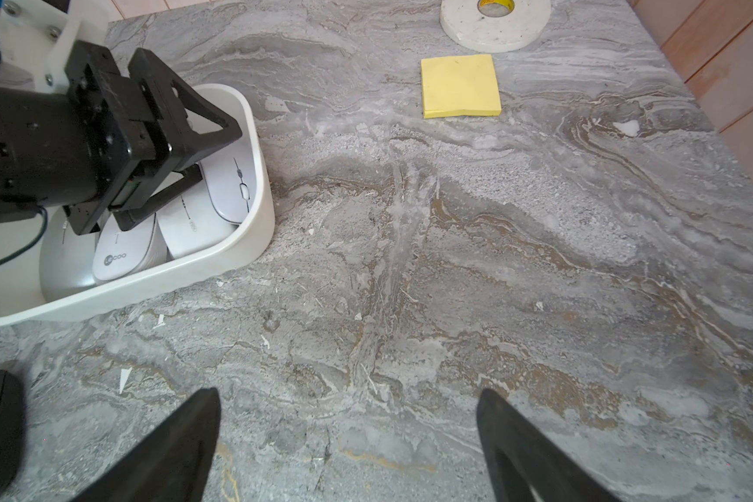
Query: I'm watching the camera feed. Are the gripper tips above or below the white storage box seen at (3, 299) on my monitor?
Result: Below
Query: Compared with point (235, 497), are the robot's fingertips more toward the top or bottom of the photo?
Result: Top
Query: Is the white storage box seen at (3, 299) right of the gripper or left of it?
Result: Left
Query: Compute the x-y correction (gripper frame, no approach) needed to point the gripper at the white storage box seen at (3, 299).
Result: 286 millimeters left, 63 millimeters down
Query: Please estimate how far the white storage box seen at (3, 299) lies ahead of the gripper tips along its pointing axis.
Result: 128 millimeters
